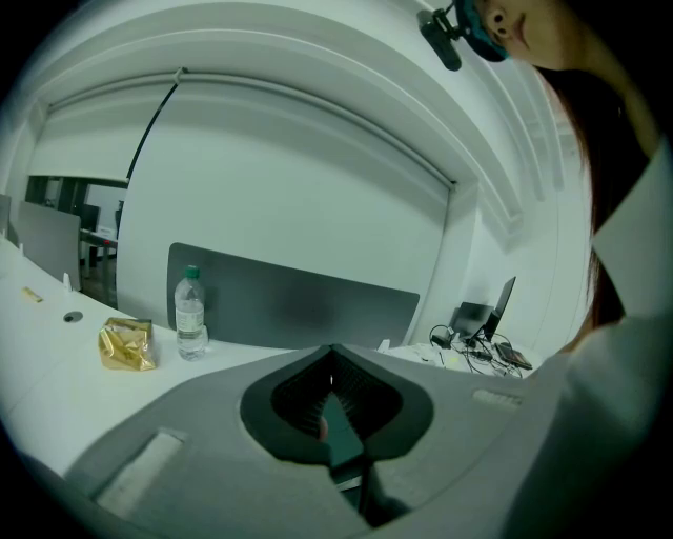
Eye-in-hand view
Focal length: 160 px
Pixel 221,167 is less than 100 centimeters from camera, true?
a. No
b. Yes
b
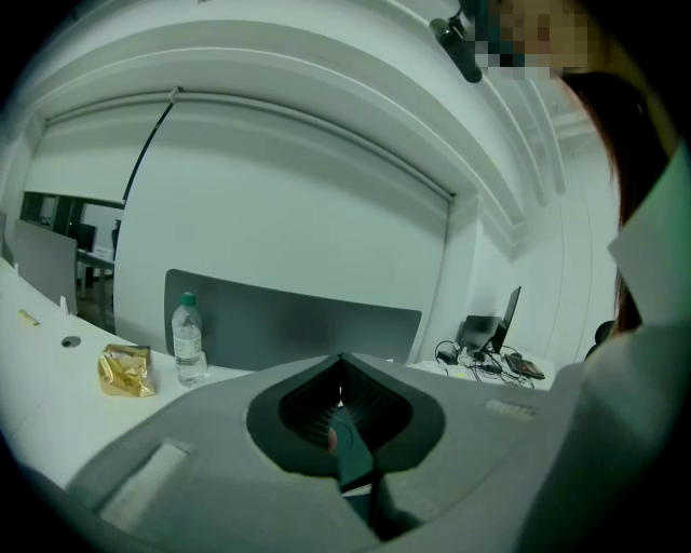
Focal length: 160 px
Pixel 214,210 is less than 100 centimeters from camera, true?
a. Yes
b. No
a
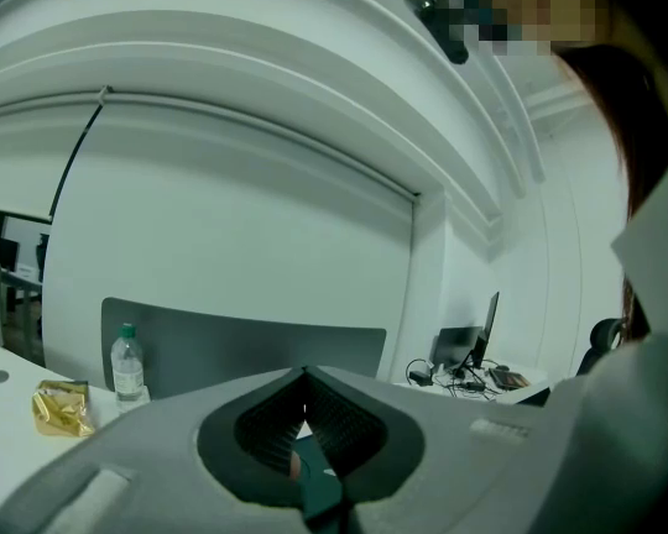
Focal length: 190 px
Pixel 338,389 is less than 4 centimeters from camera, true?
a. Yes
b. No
b
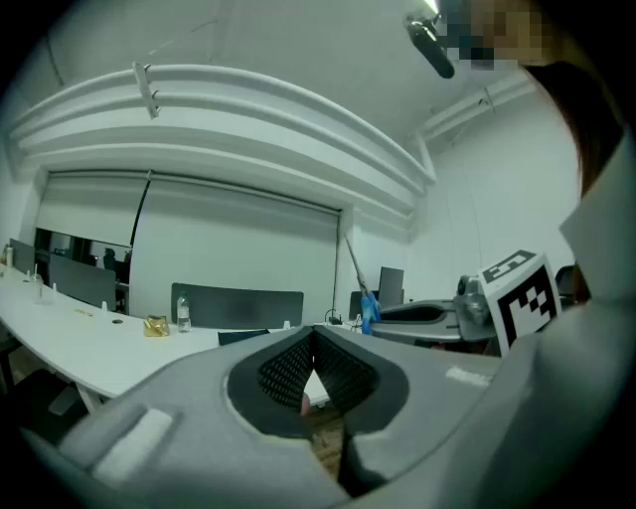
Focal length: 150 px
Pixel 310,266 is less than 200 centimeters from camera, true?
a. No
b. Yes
b
